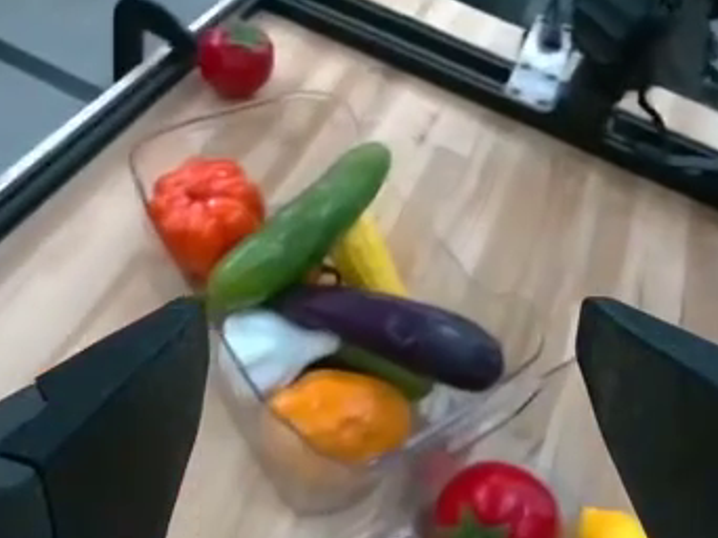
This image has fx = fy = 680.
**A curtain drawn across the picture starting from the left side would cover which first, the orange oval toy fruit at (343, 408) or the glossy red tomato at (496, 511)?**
the orange oval toy fruit

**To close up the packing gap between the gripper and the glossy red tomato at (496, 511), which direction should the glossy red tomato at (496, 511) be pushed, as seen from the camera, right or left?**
left

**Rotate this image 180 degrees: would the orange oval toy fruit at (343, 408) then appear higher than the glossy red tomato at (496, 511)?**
no

